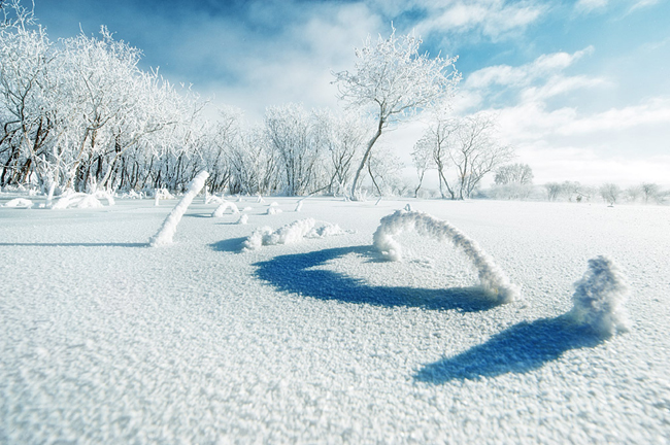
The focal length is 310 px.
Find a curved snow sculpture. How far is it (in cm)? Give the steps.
Location: (441, 235)
Edges: (382, 217), (518, 288)
Span in the image = sqrt((518 - 382)^2 + (288 - 217)^2) = 153 px
Physical span: about 50.0 cm
Depth = focal length * physical span / span in the image = 310 * 50.0 / 153 = 101.3 cm
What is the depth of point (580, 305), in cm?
74.4
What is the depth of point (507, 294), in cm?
84.5
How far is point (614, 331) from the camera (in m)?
0.70
